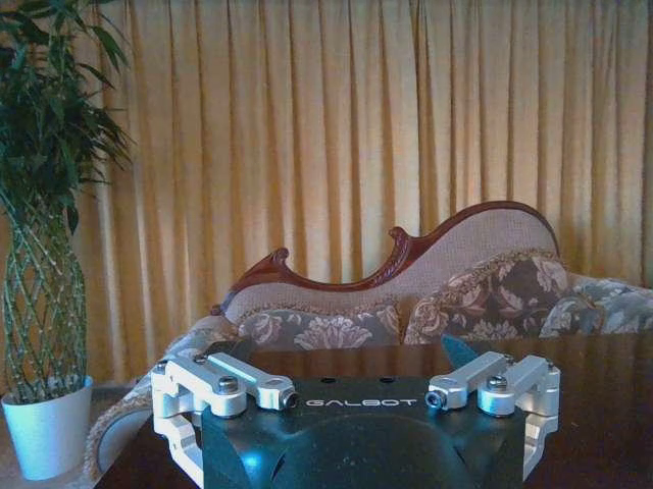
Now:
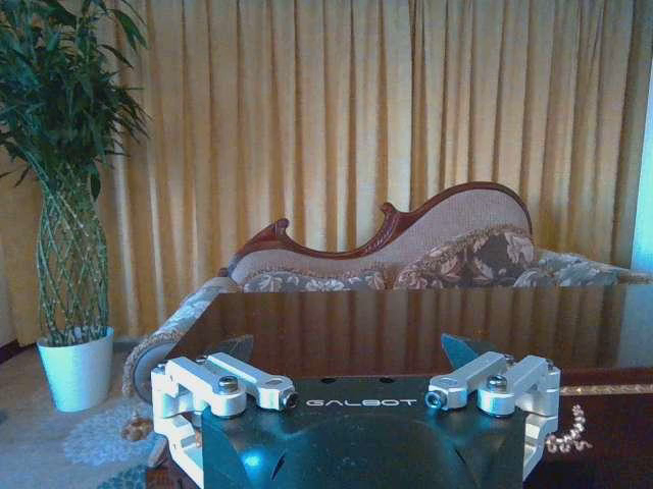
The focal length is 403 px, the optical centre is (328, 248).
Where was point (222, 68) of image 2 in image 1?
[214, 88]
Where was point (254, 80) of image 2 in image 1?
[248, 100]
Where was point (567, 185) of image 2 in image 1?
[589, 202]
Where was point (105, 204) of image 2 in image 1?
[85, 237]
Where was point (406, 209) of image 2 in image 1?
[417, 233]
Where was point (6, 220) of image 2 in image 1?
out of view
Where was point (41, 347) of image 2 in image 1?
[5, 406]
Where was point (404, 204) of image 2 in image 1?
[414, 228]
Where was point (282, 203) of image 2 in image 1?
[280, 231]
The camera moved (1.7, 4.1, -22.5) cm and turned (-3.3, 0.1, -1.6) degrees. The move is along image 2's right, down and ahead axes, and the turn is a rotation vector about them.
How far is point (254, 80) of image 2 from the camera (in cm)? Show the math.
Same point in image 1: (248, 100)
Lens distortion: small
Corrected for the turn = (248, 100) rotated by (3.3, -0.1, 1.6) degrees = (250, 71)
Shift in y = 71 - 80 = -9 px, too small to triangulate
Depth: about 250.7 cm
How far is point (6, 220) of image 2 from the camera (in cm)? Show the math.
Same point in image 1: out of view, so can't triangulate
Depth: about 249.2 cm
